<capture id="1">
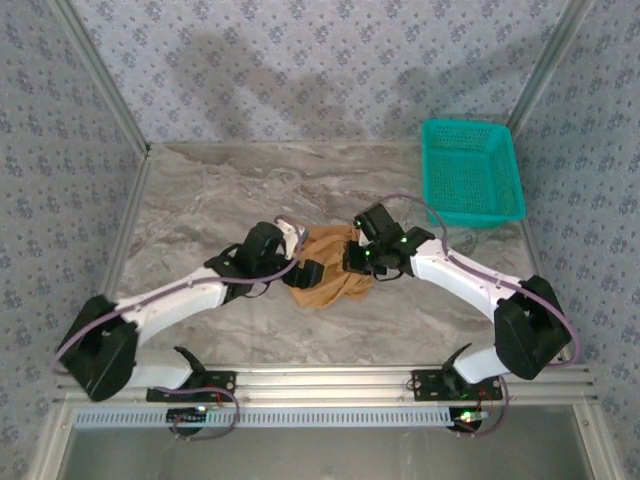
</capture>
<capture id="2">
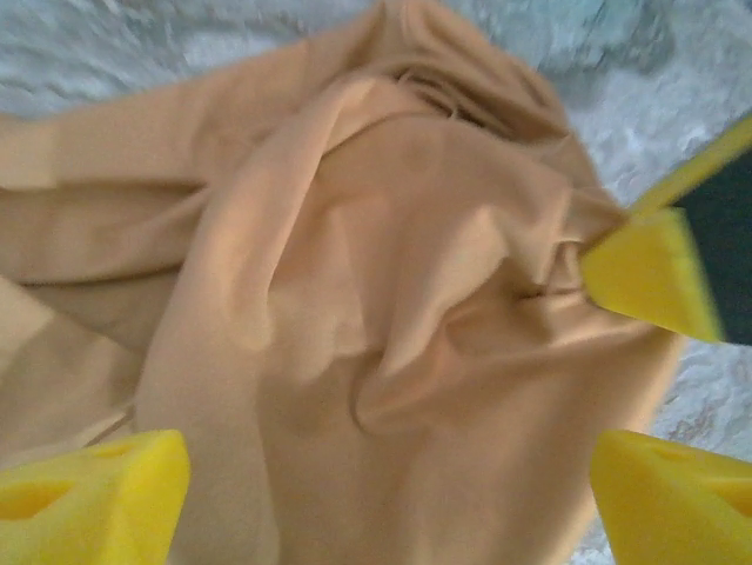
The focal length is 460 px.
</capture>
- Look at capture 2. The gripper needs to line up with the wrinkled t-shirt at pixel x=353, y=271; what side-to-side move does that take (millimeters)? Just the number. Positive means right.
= -12
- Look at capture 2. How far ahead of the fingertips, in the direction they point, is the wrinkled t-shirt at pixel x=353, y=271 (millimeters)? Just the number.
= 79
